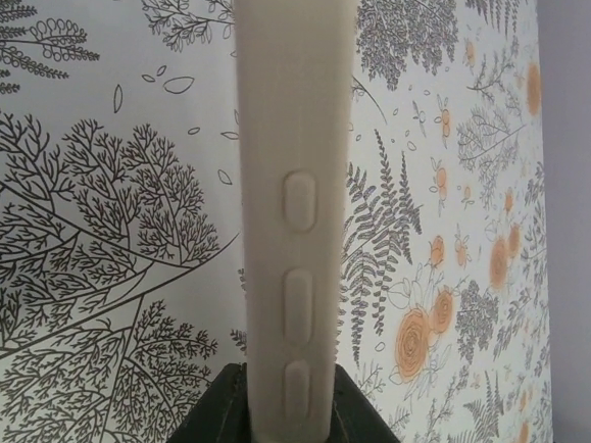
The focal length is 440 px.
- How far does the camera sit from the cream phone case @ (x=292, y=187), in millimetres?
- 50 mm
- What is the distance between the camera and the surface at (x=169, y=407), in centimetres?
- 13.1 cm
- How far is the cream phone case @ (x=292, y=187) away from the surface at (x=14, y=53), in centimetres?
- 8.6 cm
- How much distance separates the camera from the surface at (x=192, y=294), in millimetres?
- 136 mm
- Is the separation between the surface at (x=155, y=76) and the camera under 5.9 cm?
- no
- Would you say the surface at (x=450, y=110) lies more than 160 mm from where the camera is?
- yes
